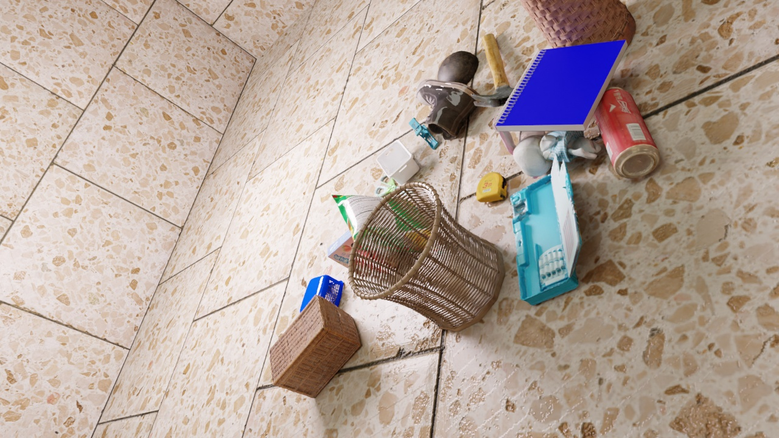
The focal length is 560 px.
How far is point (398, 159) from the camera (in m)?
1.395
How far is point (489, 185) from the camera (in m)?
1.096
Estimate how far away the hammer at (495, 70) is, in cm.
129.7
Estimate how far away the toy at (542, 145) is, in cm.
100.9
